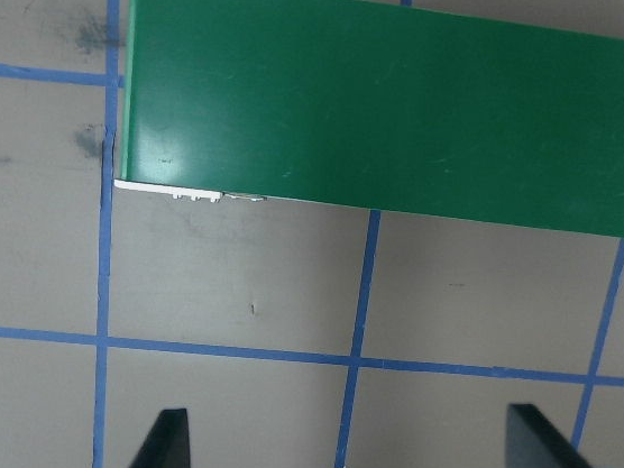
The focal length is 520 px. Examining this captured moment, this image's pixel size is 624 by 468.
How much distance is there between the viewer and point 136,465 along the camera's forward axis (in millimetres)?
115

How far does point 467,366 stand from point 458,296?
0.241ft

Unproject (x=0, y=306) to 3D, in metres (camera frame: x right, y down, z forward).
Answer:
(-0.287, 0.067, 0.474)

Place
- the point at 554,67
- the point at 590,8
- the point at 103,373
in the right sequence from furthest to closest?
1. the point at 103,373
2. the point at 590,8
3. the point at 554,67

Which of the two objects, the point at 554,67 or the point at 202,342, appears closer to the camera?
the point at 554,67

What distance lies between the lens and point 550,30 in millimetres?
379

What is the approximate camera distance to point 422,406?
0.520 m

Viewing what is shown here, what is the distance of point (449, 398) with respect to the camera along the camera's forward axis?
52.0 cm

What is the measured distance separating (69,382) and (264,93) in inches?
13.17

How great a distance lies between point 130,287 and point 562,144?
0.386 meters

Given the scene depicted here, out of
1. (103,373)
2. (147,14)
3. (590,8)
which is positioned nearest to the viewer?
(147,14)

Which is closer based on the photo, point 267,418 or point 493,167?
point 493,167

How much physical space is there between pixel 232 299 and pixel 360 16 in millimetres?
269

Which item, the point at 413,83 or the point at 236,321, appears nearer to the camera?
the point at 413,83

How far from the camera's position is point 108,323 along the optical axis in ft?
1.586

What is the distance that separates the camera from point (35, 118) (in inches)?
17.32

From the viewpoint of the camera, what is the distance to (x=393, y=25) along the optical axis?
372 mm

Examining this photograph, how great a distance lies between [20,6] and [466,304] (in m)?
0.471

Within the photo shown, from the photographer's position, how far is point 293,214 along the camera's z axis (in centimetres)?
47.1

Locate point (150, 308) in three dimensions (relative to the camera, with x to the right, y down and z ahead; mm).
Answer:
(-150, 69, 482)

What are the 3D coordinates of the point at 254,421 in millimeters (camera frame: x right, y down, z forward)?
(-57, 185, 514)

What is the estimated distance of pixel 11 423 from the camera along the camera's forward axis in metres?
0.500

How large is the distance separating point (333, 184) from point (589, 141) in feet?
0.653
